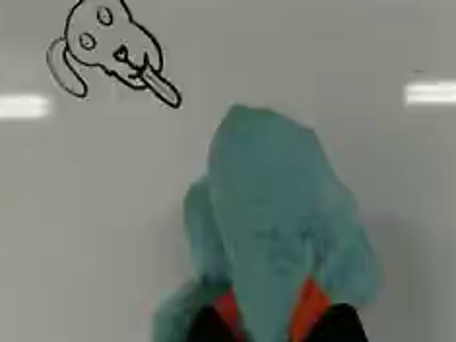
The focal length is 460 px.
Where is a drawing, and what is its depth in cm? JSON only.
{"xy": [103, 37], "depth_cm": 31.4}
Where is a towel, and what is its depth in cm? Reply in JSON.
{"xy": [259, 179], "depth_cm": 15.2}
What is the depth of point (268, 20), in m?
0.31
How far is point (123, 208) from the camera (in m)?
0.30
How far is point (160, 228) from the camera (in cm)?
29.6
